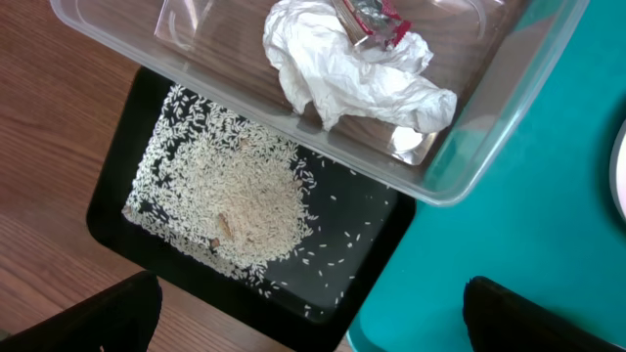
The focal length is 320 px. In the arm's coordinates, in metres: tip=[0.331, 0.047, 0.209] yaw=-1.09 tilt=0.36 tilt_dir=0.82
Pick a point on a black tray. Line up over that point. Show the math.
Black tray: pixel (314, 332)
Going straight down, the gripper lands at: (341, 185)
Gap right in the image ≈ -0.024 m
Gap up in the image ≈ -0.151 m
Image right, in the arm's axes = (cos(yaw), sin(yaw)) = (cos(-1.09), sin(-1.09)) = (0.462, -0.887)
Image up, in the arm's axes = (-sin(yaw), cos(yaw)) = (0.887, 0.462)
Move = gap right × image right + gap up × image up = -0.024 × (0.462, -0.887) + (-0.151) × (0.887, 0.462) = (-0.145, -0.048) m
Target = tip + move = (0.331, 0.047) + (-0.145, -0.048) = (0.186, -0.001) m
Length of the move = √((-0.145)² + (-0.048)²) = 0.153 m
Already lined up (within 0.02 m)? 0.153 ≥ 0.02, so no
